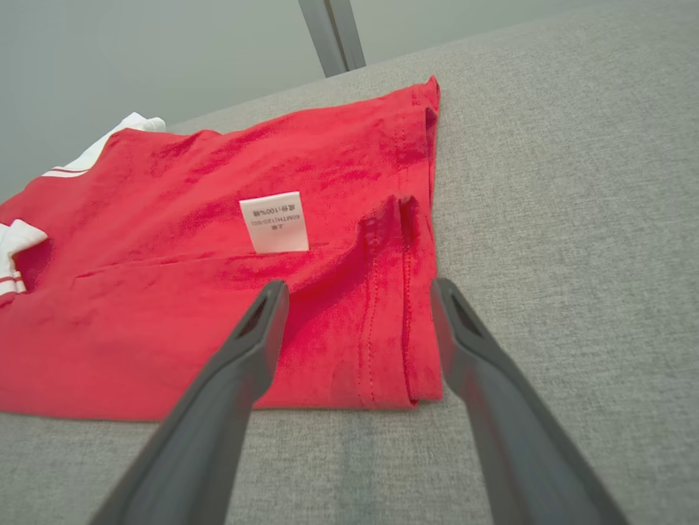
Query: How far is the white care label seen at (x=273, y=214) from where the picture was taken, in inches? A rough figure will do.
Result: Looks like 6 in.
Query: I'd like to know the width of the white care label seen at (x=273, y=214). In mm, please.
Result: 26 mm, roughly.
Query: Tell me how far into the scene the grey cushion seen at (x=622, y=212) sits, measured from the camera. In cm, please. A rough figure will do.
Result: About 16 cm.
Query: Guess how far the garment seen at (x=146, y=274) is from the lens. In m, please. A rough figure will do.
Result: 0.19 m from the camera.
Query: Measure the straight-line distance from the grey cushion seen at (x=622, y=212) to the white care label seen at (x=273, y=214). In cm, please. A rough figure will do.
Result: approx 15 cm
